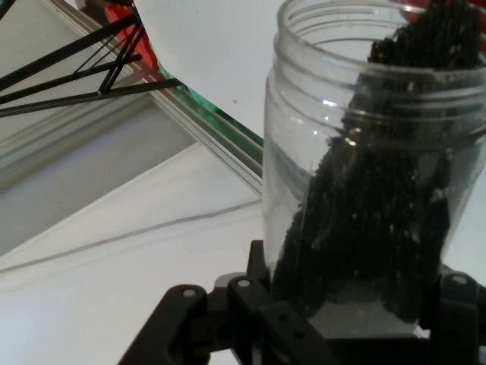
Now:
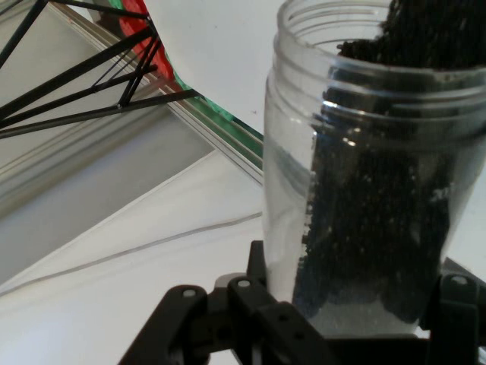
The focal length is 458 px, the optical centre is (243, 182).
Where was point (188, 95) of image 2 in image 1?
[171, 84]
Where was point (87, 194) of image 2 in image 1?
[65, 182]
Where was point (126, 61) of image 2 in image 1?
[108, 49]
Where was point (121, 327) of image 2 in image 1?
[96, 317]
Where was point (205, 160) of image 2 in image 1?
[187, 151]
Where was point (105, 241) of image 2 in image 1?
[83, 230]
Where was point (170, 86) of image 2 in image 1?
[153, 76]
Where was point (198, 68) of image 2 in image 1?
[182, 57]
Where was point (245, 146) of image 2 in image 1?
[228, 138]
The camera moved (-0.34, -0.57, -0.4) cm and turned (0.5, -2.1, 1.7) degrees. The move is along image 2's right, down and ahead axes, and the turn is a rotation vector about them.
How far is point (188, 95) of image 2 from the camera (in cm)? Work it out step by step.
Match in image 1: (171, 84)
Lens distortion: small
Corrected for the turn = (171, 84) rotated by (-0.5, 2.1, -1.7) degrees = (185, 91)
Disparity in y = 91 - 95 = -4 px, too small to triangulate
Estimated depth ≈ 86.1 cm
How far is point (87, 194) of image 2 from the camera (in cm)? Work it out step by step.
Match in image 1: (65, 182)
Lens distortion: small
Corrected for the turn = (65, 182) rotated by (-0.5, 2.1, -1.7) degrees = (84, 191)
Disparity in x = 84 - 87 = -3 px, too small to triangulate
Estimated depth ≈ 102.4 cm
